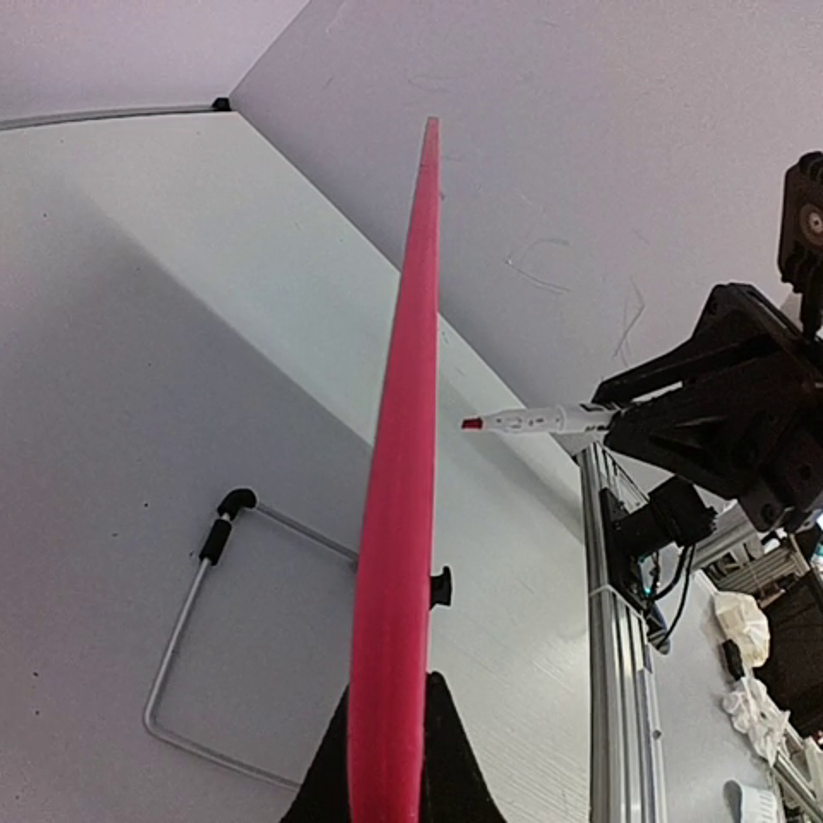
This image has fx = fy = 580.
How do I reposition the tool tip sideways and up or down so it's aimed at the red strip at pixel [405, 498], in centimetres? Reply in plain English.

0.2 centimetres right and 5.3 centimetres up should do it.

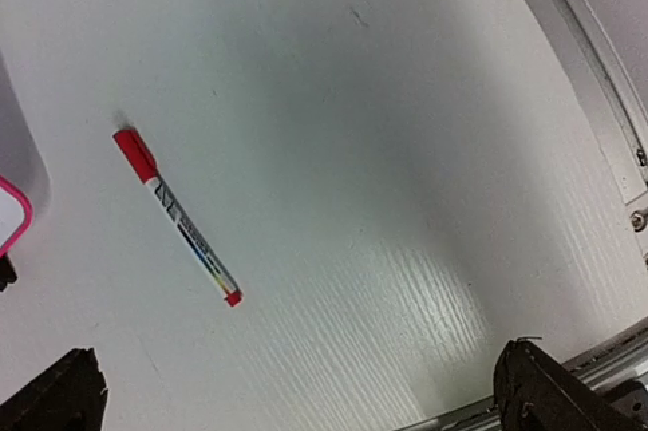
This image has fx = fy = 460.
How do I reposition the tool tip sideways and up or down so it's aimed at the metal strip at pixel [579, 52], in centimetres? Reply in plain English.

16.3 centimetres right and 3.5 centimetres up should do it.

